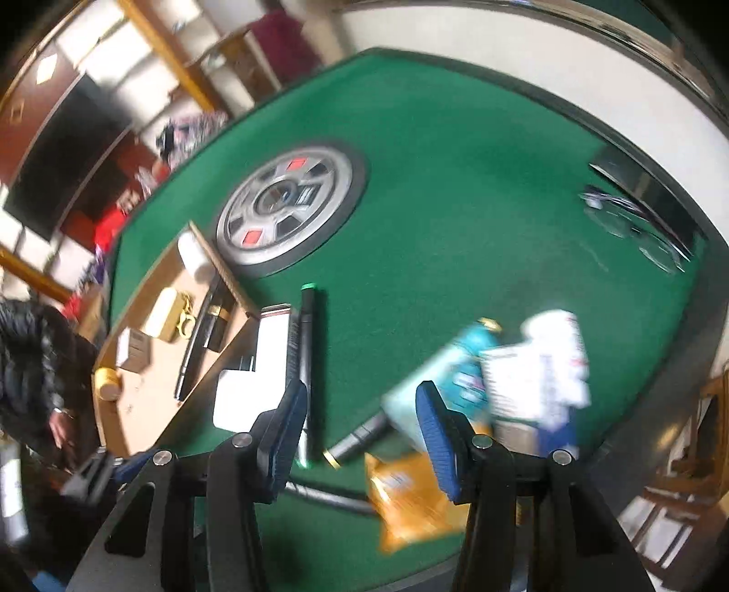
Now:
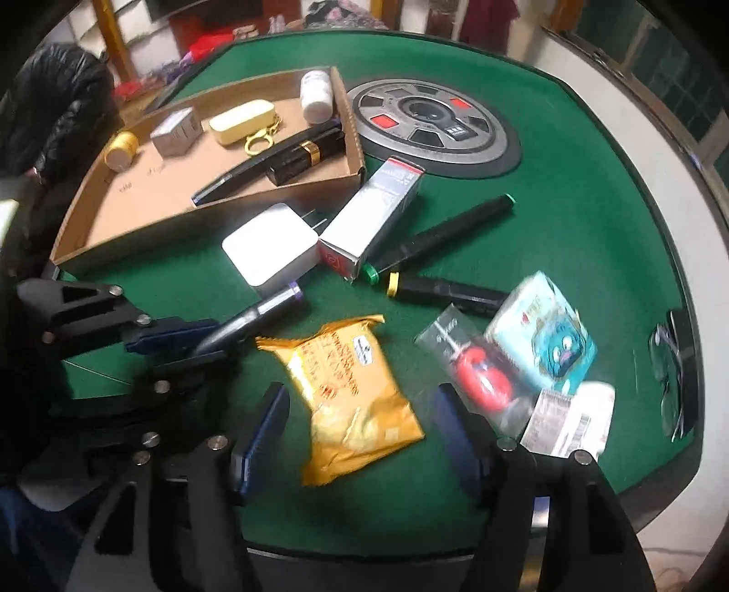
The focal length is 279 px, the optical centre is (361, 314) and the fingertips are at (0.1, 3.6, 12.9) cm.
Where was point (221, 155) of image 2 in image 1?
[172, 349]
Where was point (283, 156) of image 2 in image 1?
[204, 332]
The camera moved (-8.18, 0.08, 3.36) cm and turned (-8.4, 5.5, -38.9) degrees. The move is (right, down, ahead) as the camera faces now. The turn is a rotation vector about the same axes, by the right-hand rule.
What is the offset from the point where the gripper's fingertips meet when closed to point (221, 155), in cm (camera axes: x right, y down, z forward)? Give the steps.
In image 1: (172, 349)
Lens distortion: too large to triangulate
Estimated depth: about 22.2 cm
Right of the camera: about -14.1 cm
Down from the camera: about -16.0 cm
From the fingertips = (right, down, depth) - fingertips = (-14.1, -16.0, 22.2) - (0.1, 3.6, 12.9) = (-14.2, -19.6, 9.3) cm
Between the fingers? no
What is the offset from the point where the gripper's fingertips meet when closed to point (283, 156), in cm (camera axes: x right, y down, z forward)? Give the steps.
In image 1: (204, 332)
Lens distortion: too large to triangulate
Estimated depth: about 20.3 cm
Right of the camera: about -6.7 cm
Down from the camera: about -13.4 cm
From the fingertips = (right, down, depth) - fingertips = (-6.7, -13.4, 20.3) - (0.1, 3.6, 12.9) = (-6.8, -17.0, 7.4) cm
Between the fingers? no
